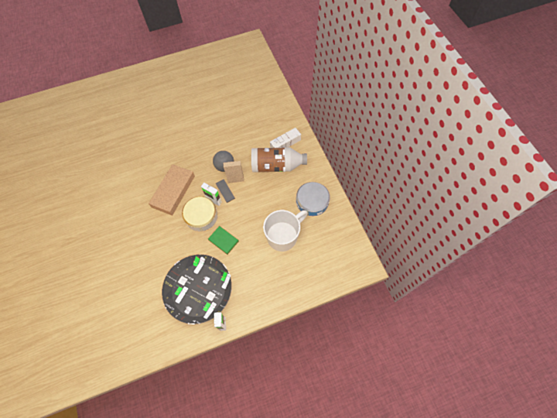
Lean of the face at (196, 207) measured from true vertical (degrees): 90
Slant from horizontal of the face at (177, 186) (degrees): 0
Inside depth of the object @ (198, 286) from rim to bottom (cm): 1.9
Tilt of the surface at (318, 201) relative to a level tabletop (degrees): 0
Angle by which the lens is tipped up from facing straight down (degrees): 25
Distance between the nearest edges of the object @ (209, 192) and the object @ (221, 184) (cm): 1.0
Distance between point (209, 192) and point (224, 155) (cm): 11.2
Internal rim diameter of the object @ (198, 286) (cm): 15.8
